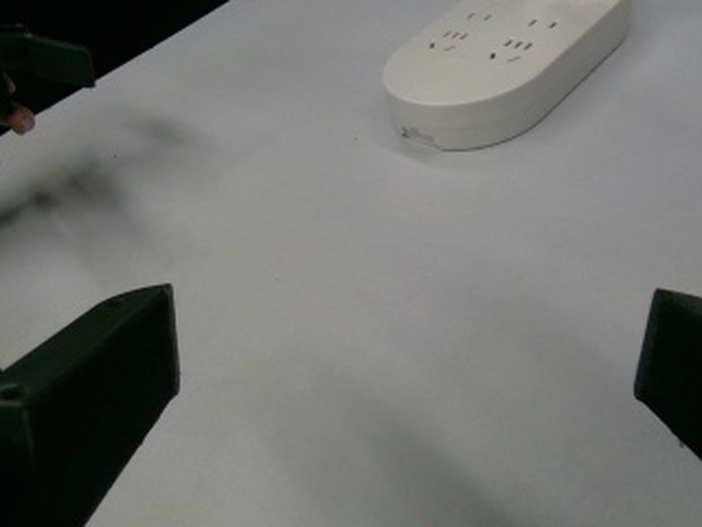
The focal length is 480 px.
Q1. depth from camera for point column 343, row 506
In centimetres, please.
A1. 16.5 centimetres or so.

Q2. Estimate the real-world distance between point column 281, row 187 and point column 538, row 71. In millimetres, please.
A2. It comes to 157 millimetres.

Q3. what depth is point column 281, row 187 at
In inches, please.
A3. It's roughly 11.6 inches from the lens.

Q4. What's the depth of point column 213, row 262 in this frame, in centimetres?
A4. 26.9 centimetres, roughly.

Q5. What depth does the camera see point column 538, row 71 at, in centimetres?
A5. Somewhere near 24.2 centimetres.

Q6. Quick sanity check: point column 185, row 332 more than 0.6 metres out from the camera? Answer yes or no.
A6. No

